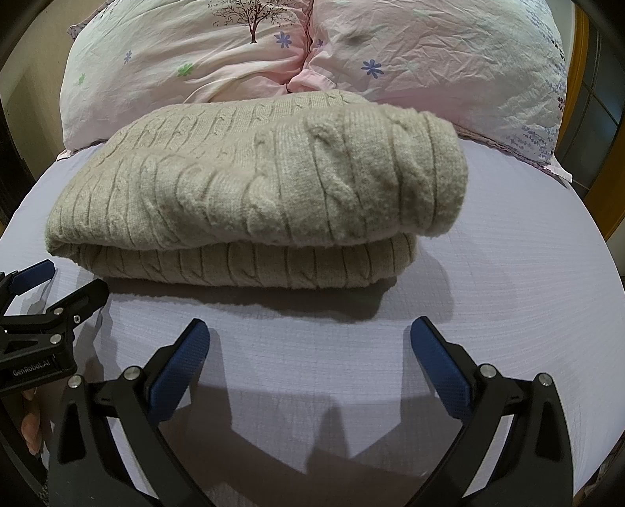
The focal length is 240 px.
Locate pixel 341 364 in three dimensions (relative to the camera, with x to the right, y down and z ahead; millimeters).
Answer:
(13, 48, 96)

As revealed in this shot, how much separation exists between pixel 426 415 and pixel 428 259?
0.279ft

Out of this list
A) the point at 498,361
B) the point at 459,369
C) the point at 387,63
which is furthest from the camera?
the point at 387,63

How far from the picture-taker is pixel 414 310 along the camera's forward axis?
11.0 centimetres

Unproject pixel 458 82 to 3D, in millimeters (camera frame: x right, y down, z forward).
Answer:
(164, -193, 180)

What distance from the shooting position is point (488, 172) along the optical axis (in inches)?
7.61

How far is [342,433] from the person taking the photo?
78 mm

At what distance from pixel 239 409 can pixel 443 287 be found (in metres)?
0.12

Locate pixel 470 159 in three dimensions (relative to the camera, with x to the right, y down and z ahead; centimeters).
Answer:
(17.0, -10.1, 20.4)

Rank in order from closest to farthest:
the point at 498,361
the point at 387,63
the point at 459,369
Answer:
the point at 459,369, the point at 498,361, the point at 387,63

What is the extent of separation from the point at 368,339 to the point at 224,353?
6.6 centimetres

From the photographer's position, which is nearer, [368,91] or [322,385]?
[322,385]

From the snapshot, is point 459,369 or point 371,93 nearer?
point 459,369

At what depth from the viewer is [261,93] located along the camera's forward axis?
8.85 inches

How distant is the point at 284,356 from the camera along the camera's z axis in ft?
0.32

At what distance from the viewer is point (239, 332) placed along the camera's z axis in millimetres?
104

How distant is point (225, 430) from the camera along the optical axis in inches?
3.02

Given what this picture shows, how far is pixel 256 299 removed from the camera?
0.375 ft

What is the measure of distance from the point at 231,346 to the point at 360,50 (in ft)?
0.92

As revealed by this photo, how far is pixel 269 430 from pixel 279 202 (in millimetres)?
89

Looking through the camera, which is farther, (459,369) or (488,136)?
(488,136)

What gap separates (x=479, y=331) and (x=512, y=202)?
0.15 metres

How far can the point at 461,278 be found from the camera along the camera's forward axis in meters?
0.12
